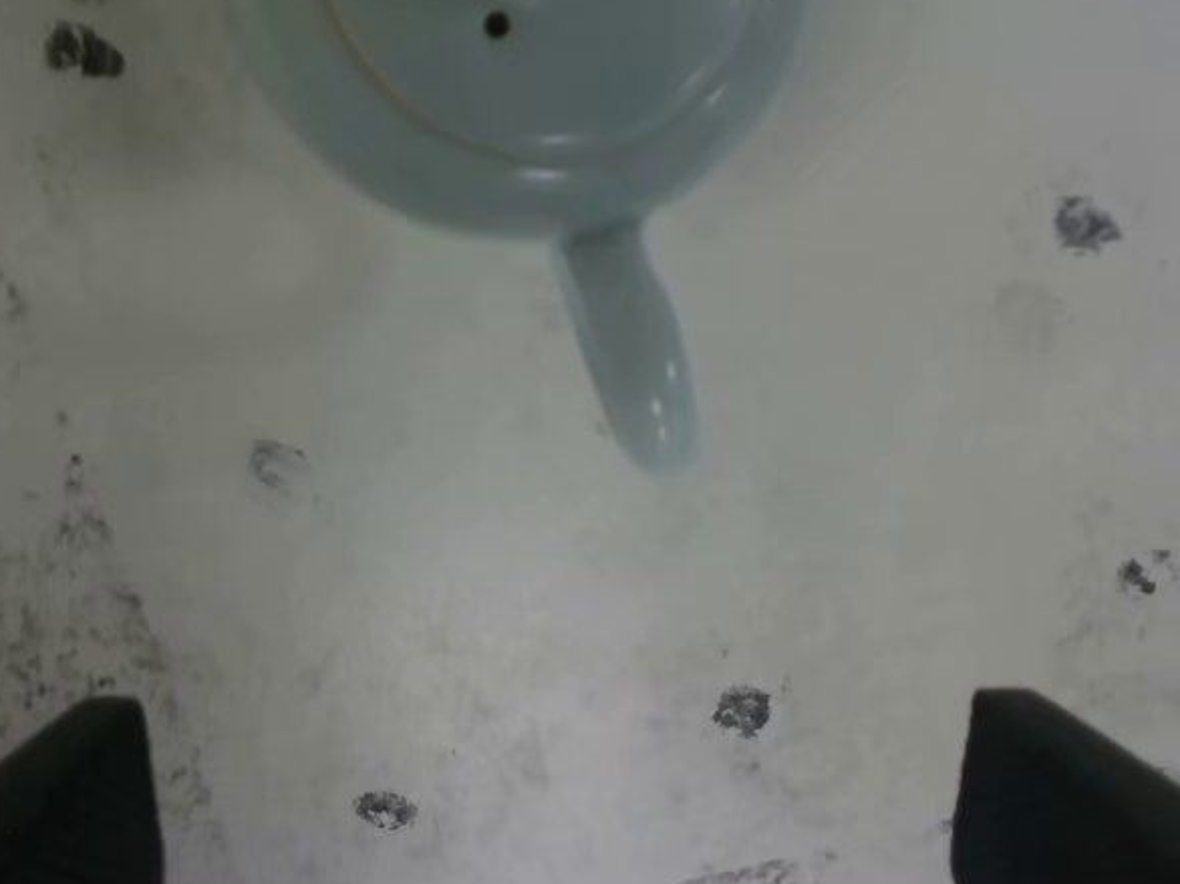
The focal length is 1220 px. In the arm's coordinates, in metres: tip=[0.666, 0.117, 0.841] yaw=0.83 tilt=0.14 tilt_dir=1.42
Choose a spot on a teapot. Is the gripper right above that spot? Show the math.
Teapot: at (518, 61)
Going straight down, the gripper lands at: (499, 429)
Gap right in the picture ≈ -0.004 m
Gap up in the picture ≈ 0.064 m
Picture right, in the arm's axes = (cos(yaw), sin(yaw)) = (cos(0.83), sin(0.83)) = (0.675, 0.738)
Picture up, in the arm's axes = (-sin(yaw), cos(yaw)) = (-0.738, 0.675)
Move = gap right * picture right + gap up * picture up = -0.004 * (0.675, 0.738) + 0.064 * (-0.738, 0.675) = (-0.050, 0.040) m
Goal = tip + move = (0.666, 0.117) + (-0.050, 0.040) = (0.616, 0.157) m
Length of the move = sqrt((-0.050)^2 + 0.040^2) = 0.064 m
Lined up (within 0.02 m)? 0.064 >= 0.02, so no
